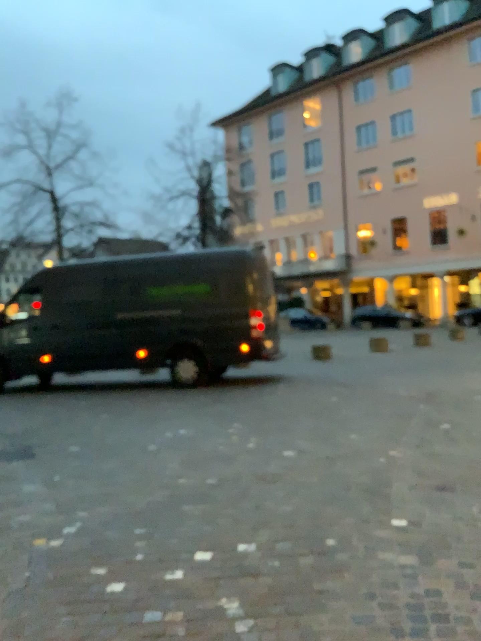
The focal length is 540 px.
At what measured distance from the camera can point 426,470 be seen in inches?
172

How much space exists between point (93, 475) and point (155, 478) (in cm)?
63

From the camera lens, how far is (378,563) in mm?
2855

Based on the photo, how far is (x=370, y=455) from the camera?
16.0 ft

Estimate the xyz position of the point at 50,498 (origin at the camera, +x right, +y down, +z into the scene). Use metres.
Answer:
(-1.53, 1.49, 4.36)

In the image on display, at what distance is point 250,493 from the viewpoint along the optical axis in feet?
13.5

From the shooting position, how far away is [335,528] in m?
3.35

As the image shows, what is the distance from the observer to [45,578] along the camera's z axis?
295 cm

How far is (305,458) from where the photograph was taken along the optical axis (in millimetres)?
4938

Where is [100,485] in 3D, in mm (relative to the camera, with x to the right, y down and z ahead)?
(-1175, 1454, 4566)

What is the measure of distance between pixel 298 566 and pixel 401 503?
44.3 inches

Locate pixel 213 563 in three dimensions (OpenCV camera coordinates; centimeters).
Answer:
(-15, 138, 300)

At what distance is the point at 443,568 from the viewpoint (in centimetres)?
277

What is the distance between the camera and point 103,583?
2836 millimetres
